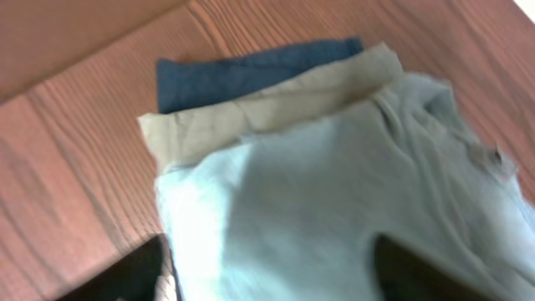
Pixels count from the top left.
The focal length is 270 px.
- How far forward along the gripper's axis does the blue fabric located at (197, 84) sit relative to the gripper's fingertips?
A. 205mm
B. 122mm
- A. 205mm
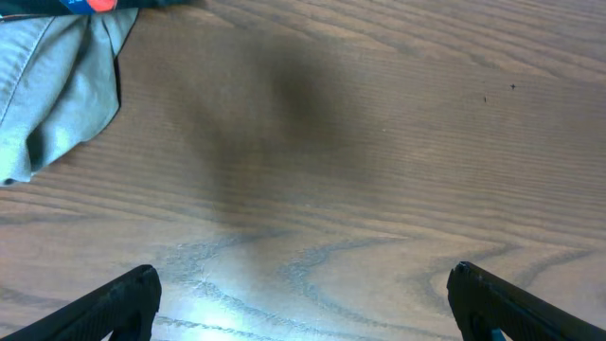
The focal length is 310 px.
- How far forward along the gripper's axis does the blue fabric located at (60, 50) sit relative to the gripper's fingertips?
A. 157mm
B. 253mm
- A. 157mm
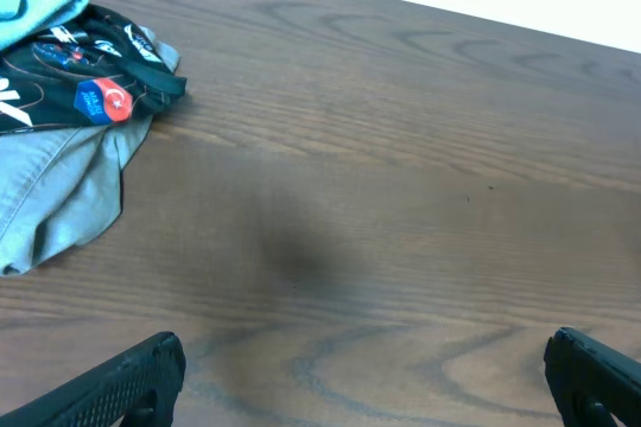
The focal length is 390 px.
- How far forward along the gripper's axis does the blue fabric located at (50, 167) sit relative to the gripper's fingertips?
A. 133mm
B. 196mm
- B. 196mm
